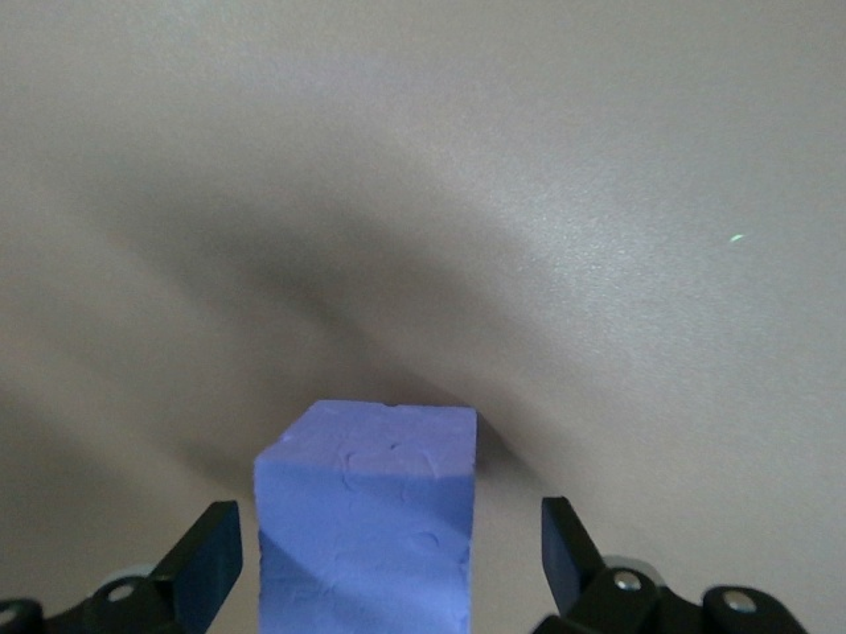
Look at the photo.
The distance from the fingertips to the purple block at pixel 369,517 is 4 centimeters.
